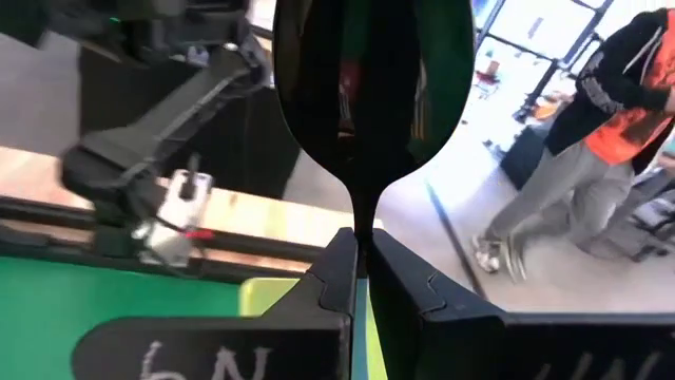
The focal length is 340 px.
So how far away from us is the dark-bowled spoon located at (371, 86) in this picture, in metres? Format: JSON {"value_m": 0.090}
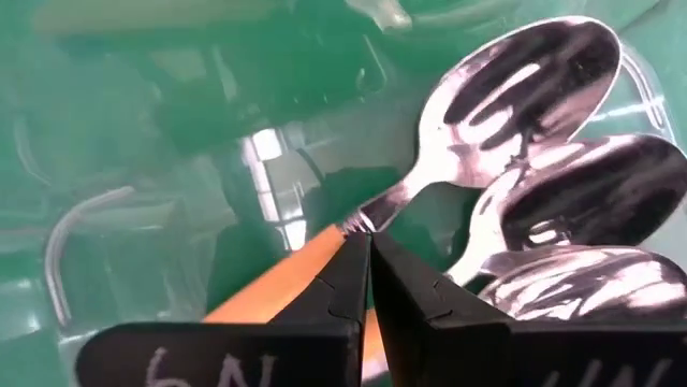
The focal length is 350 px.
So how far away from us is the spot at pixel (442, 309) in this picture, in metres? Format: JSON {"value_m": 0.063}
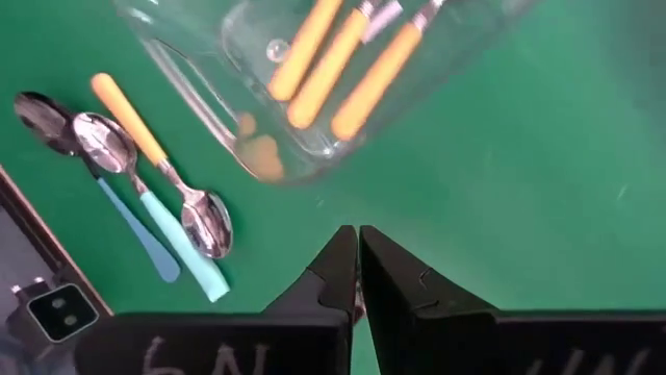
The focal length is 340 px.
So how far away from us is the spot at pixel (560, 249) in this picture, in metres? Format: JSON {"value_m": 0.253}
